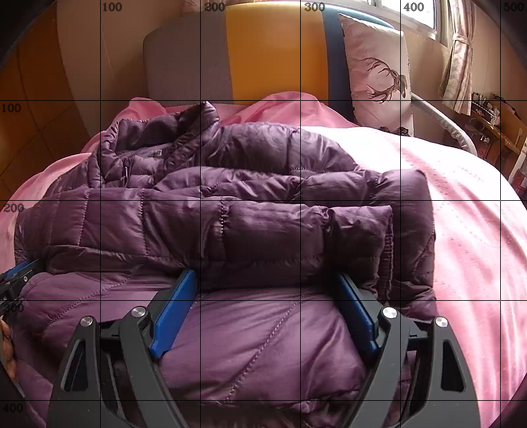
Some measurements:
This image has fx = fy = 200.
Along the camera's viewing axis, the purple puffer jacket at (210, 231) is 103 millimetres out.
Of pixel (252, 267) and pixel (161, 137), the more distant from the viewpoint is pixel (161, 137).
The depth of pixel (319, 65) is 605 millimetres.
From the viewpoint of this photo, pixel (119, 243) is 102 millimetres away.
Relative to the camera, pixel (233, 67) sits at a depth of 624 millimetres.
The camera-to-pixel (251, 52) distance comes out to 583 millimetres.
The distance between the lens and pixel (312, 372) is 62 millimetres.
